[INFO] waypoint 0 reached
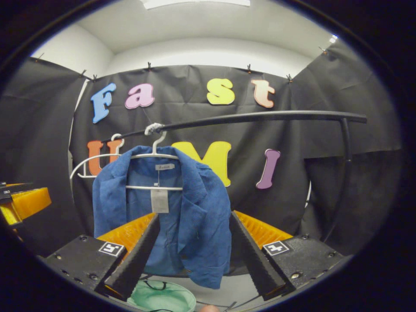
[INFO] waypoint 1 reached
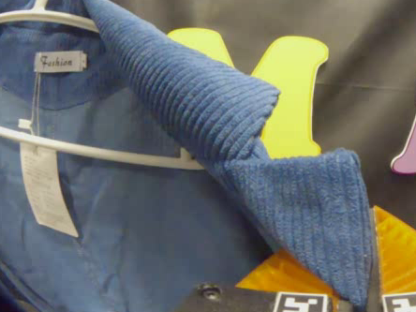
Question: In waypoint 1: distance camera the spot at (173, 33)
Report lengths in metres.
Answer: The camera is 0.547 meters from the spot at (173, 33).

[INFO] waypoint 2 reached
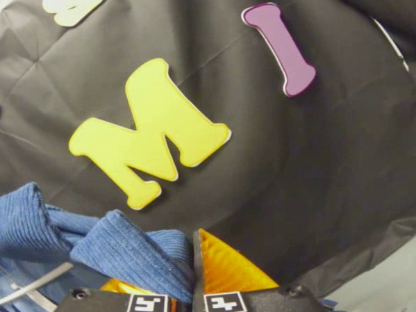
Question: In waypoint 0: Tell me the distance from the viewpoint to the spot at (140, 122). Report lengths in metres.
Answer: 0.718 meters.

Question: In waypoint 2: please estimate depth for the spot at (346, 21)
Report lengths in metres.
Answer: Around 0.452 meters.

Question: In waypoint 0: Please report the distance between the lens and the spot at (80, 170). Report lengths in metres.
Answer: Around 0.609 meters.

